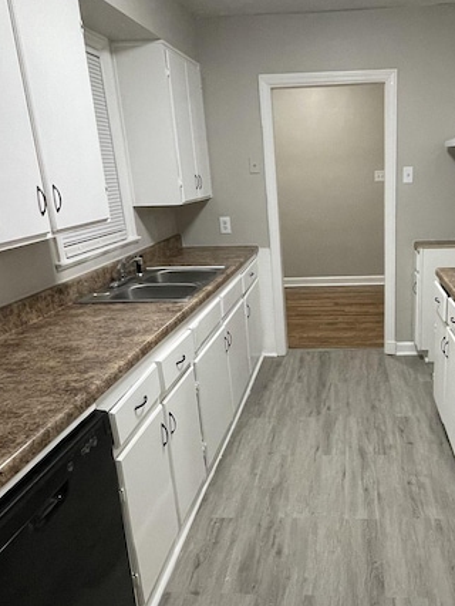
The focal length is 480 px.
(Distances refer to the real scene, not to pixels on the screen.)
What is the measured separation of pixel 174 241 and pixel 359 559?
2.55m

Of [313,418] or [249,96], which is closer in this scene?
[313,418]

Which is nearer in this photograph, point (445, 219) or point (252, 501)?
point (252, 501)

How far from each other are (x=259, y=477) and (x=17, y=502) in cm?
153

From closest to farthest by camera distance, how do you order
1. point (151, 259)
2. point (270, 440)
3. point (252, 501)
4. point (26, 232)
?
point (26, 232) < point (252, 501) < point (270, 440) < point (151, 259)

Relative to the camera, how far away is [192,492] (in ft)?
7.10

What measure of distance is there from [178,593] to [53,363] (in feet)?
3.20

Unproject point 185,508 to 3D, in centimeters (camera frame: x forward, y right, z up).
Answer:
(207, -16, -87)

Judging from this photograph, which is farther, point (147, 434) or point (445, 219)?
point (445, 219)

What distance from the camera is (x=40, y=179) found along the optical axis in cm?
171

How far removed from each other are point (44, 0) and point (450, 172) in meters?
2.71

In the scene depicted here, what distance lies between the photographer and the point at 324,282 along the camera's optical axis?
5800 millimetres

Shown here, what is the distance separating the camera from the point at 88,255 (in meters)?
2.44

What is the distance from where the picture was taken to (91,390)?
1.39 metres

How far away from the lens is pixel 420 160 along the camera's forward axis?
3347 millimetres

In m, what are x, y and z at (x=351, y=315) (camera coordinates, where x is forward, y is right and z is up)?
(4.72, 1.29, -0.13)

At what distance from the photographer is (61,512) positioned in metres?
1.23

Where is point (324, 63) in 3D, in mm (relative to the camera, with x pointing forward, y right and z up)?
(3363, 714, 1687)

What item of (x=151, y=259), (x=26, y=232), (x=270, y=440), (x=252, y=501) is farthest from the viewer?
(x=151, y=259)

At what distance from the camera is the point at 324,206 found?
5.57 meters

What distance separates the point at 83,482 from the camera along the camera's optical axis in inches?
52.0

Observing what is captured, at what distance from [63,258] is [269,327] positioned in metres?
2.04

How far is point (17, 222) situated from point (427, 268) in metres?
2.64
